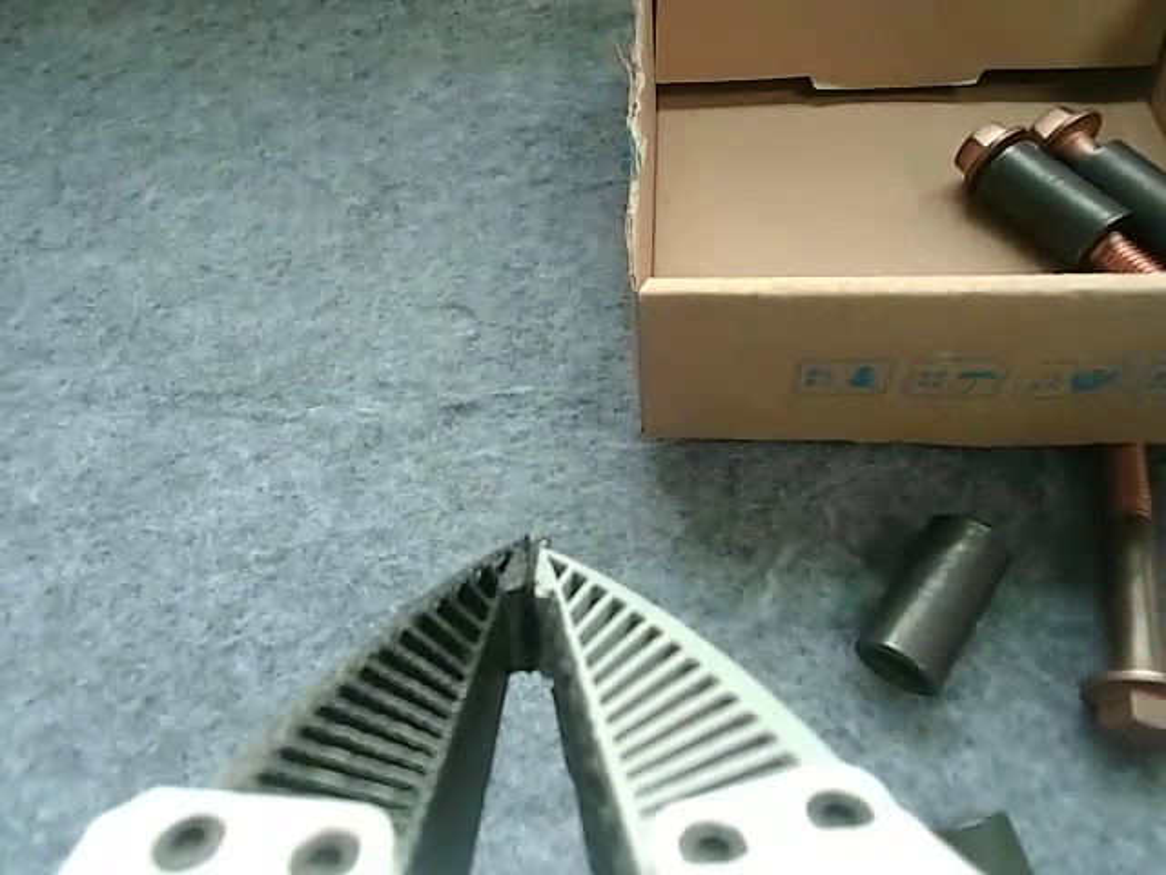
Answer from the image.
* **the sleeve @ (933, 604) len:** 37mm
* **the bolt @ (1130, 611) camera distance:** 165mm
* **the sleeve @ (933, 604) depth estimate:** 163mm
